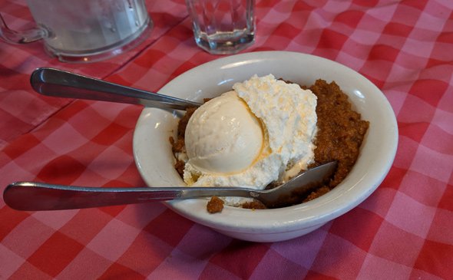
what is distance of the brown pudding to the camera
About 37.8 cm.

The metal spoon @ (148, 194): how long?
About 17.1 cm.

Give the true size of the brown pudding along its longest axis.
About 12.3 cm.

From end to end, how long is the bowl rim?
About 14.4 cm.

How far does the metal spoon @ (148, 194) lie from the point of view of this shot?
About 33.3 cm.

